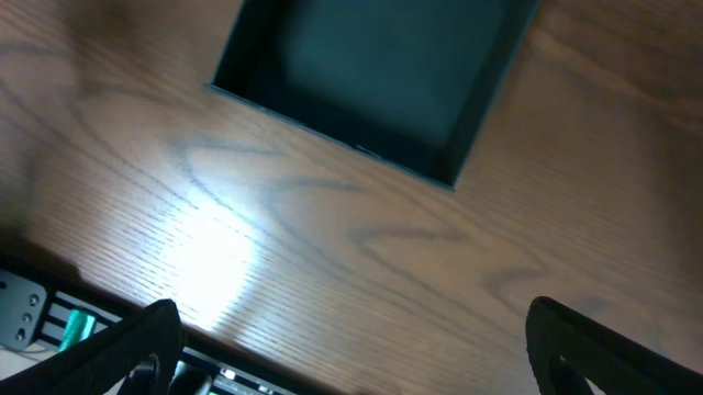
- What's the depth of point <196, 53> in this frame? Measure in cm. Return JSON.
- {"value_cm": 33.0}
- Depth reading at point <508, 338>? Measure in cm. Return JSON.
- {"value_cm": 35.8}
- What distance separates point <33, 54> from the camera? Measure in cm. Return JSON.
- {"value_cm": 33.1}
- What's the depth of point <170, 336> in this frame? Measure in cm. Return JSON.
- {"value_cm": 9.2}
